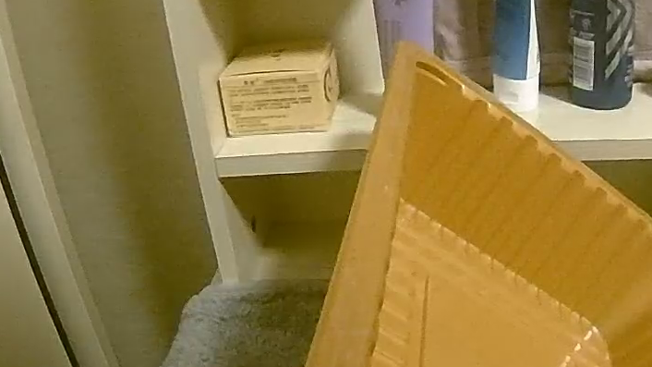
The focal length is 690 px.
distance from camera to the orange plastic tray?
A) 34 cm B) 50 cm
A) 34 cm
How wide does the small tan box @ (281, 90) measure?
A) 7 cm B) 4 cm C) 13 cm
A) 7 cm
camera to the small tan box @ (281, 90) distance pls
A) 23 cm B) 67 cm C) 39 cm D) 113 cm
C) 39 cm
